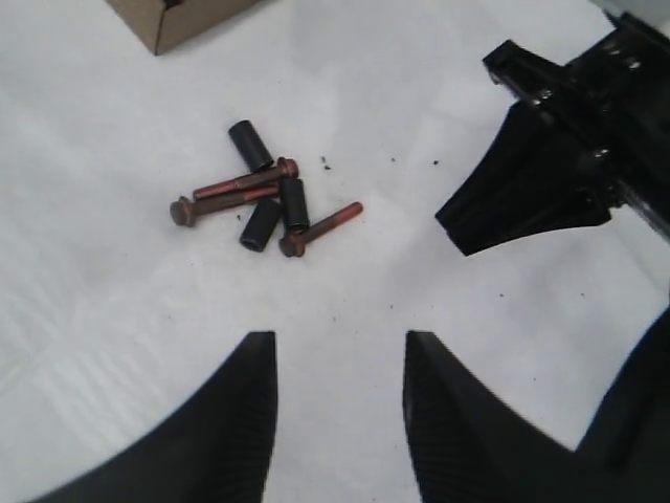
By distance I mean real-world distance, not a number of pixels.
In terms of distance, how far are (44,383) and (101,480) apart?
0.247 metres

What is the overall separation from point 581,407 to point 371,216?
0.232 m

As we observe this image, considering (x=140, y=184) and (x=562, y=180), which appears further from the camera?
(x=140, y=184)

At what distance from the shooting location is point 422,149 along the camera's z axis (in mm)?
428

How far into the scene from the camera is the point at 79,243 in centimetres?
29.7

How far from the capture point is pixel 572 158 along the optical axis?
0.693 ft

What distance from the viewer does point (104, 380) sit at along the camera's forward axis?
284mm

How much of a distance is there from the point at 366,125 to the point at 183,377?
0.231 metres

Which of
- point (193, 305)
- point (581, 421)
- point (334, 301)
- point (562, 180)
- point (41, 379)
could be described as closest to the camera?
point (562, 180)

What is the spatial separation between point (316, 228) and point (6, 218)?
0.595 feet

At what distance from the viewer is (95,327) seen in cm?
28.9

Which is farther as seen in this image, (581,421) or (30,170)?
(581,421)

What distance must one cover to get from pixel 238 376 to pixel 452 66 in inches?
17.12

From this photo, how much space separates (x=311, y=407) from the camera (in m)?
0.328

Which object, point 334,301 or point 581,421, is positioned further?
point 581,421

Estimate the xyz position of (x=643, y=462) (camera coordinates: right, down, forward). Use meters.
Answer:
(0.242, 0.183, 0.409)

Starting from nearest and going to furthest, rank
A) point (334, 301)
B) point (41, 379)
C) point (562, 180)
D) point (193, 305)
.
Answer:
point (562, 180) < point (41, 379) < point (193, 305) < point (334, 301)

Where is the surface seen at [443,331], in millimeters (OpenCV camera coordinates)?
(80, 76, 386)

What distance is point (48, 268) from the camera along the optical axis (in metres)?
0.287

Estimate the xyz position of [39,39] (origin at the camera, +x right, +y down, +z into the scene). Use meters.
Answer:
(-0.181, -0.116, 0.319)

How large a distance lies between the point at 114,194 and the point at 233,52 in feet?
0.451

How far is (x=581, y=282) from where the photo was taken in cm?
46.2

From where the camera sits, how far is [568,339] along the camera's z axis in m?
0.437
